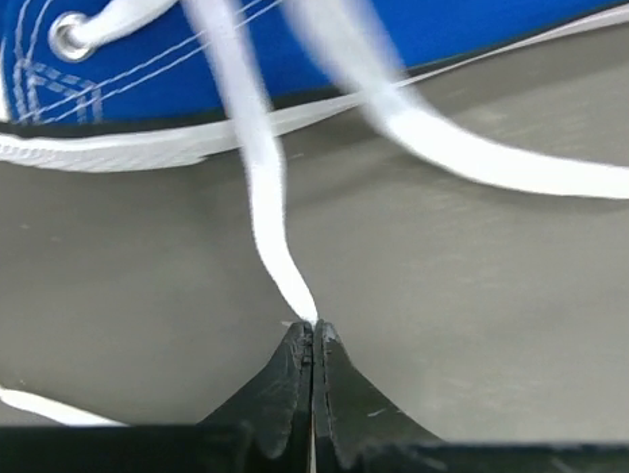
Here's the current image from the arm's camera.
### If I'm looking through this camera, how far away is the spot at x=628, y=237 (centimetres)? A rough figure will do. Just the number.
15

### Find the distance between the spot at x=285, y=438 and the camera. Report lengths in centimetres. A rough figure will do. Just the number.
7

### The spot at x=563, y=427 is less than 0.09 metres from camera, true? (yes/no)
No.

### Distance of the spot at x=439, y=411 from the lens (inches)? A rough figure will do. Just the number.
6

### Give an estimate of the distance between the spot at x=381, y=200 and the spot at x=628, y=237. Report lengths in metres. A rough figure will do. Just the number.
0.07

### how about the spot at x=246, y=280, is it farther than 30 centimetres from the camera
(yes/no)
No.

